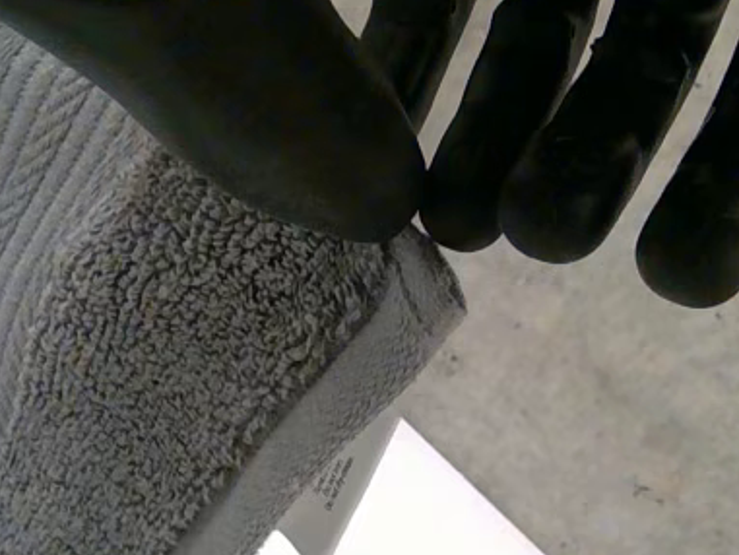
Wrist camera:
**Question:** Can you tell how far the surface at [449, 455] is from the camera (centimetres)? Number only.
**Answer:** 70.5

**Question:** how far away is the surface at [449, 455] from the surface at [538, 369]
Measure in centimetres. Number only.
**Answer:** 11.9

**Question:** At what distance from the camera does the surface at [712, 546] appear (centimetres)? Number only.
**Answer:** 61.0

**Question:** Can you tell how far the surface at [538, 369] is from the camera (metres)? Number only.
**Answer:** 0.665

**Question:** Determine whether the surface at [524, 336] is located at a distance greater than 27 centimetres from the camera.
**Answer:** Yes

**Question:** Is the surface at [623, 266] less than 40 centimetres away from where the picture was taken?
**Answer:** No

